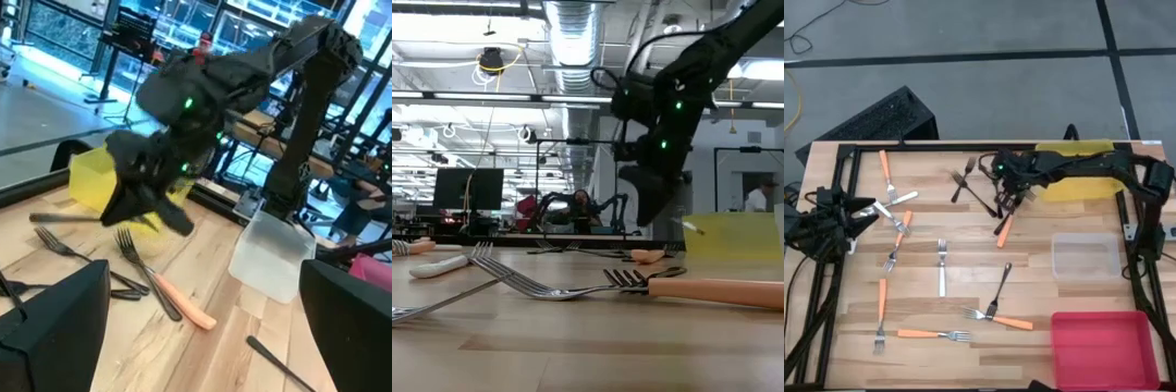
(1) From the wrist cam's point of view, where is the orange-handled fork located at <179, 302> relative to the gripper's aim, horizontally and vertically? A rough figure will do.
Solution: left 0 cm, down 22 cm
(2) fingertips to the orange-handled fork located at <179, 302>, forward component along the gripper's pointing direction only? A rough figure will do.
Solution: about 32 cm
